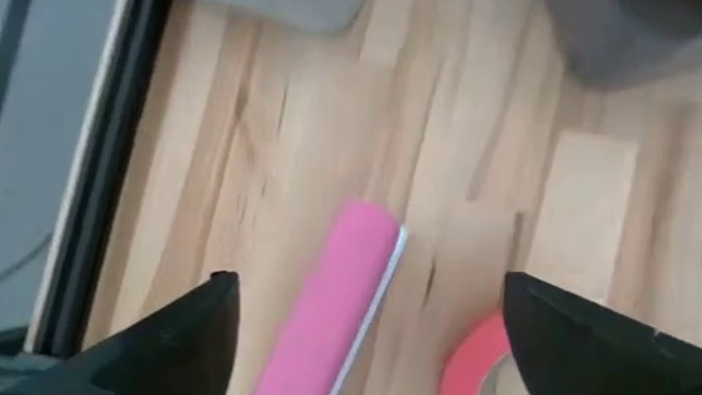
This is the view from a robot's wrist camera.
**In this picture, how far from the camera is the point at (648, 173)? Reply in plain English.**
Seen from the camera, the point at (648, 173) lies at a depth of 0.261 m.

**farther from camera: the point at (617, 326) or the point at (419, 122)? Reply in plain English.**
Comparing the point at (617, 326) with the point at (419, 122), the object at greater depth is the point at (419, 122).

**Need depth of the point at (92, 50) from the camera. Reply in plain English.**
The camera is separated from the point at (92, 50) by 1.177 m.

